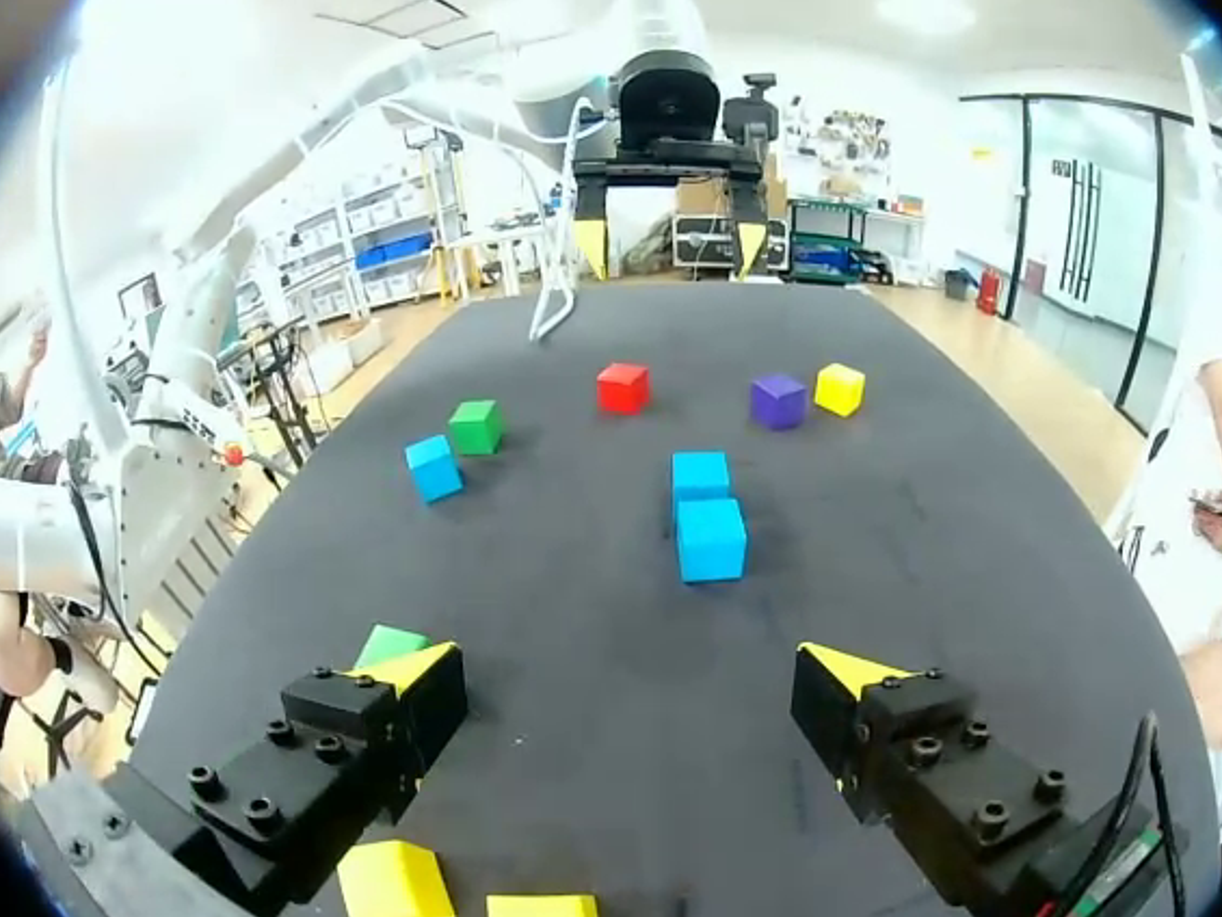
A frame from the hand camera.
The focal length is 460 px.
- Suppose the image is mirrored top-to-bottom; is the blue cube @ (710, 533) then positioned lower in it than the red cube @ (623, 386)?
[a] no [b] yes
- a
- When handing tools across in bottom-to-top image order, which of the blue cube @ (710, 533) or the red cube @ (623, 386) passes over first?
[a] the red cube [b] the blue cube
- b
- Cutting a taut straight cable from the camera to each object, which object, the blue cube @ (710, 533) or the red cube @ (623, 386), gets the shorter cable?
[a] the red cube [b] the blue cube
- b
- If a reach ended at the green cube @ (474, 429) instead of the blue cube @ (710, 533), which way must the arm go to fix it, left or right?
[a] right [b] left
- a
